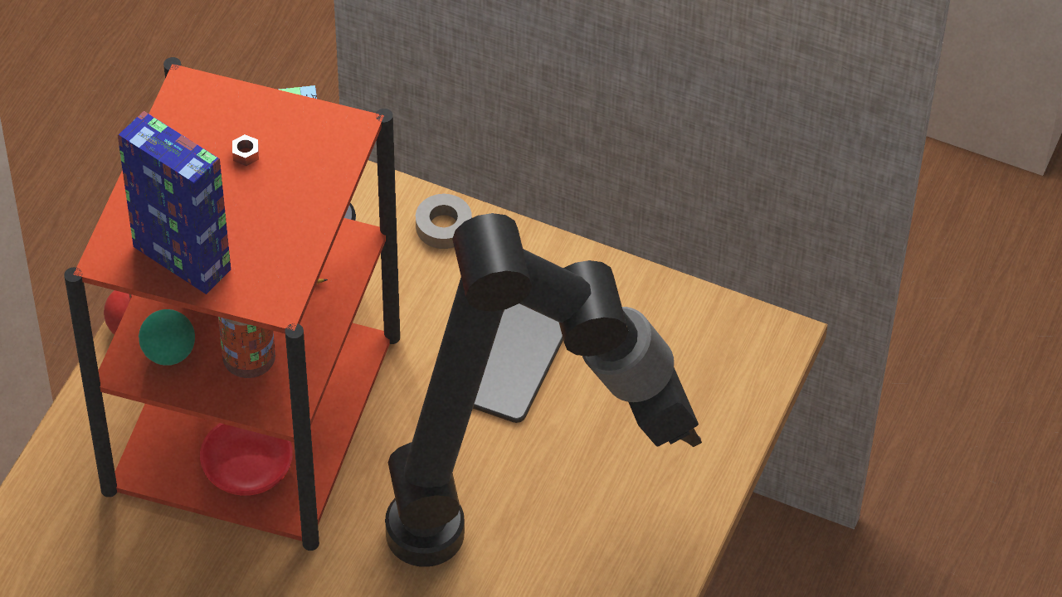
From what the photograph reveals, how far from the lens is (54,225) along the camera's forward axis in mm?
4821

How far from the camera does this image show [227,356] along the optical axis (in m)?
3.40

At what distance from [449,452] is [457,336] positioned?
0.19 metres

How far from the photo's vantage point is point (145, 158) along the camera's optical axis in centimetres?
312.3

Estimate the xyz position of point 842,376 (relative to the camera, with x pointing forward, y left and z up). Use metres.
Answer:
(4.271, -0.399, -0.099)

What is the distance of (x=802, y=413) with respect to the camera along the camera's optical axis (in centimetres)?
437.4

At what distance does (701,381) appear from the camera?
3661 millimetres

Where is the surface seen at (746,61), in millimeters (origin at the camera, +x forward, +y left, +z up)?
(3867, -249, 274)

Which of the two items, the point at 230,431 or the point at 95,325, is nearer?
the point at 230,431

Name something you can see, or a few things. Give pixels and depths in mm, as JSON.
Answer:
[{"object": "bowl", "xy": [244, 459], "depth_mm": 3579}]

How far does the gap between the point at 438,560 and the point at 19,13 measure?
182.8 cm

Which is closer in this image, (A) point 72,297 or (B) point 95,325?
(A) point 72,297

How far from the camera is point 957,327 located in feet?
15.54

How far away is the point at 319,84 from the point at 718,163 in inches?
43.22

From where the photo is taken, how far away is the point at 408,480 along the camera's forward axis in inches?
135.09

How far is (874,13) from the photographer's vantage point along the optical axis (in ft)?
12.17

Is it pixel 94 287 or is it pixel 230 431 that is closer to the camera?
pixel 230 431

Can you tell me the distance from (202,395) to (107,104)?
1627 millimetres
